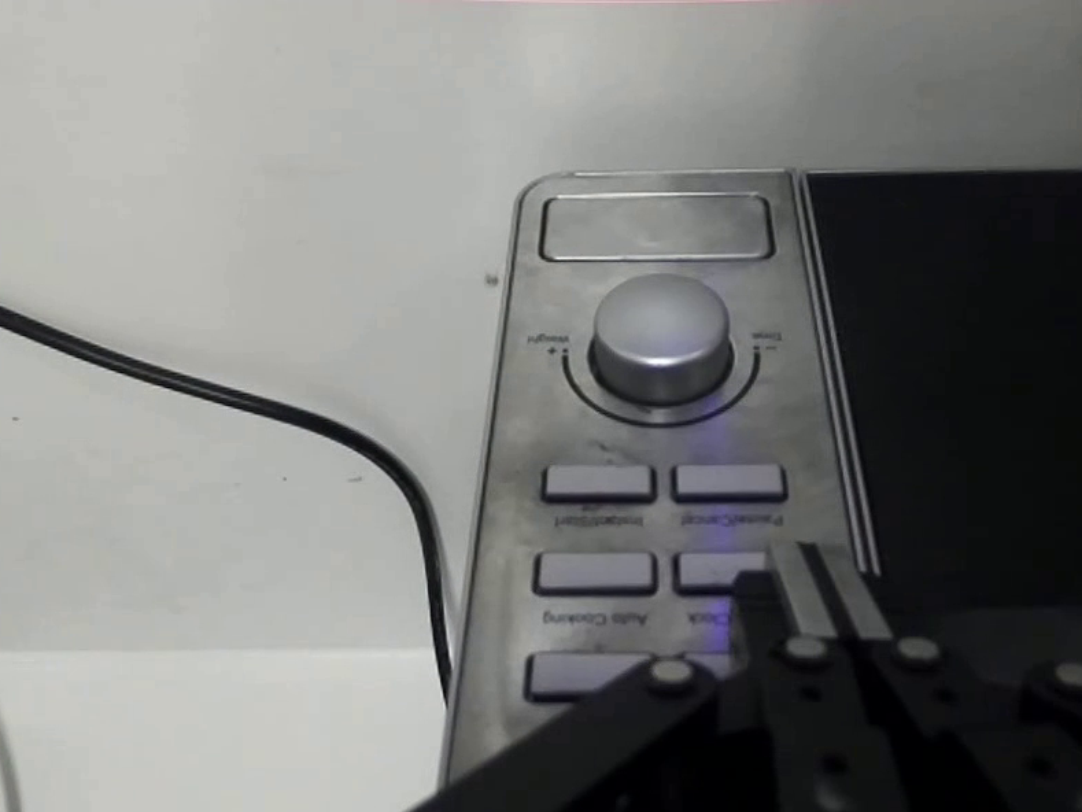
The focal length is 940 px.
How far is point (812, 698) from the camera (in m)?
0.112
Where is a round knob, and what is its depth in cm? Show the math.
Position in the image: (658, 354)
Edge pixels: (594, 340), (728, 340)
Size in pixels = 728 − 594 = 134 px
Actual size ≈ 2.9 cm
Distance = focal length × actual size ÷ size in pixels = 940 × 2.9 ÷ 134 = 20.3 cm
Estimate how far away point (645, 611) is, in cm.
17.5
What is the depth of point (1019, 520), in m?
0.189
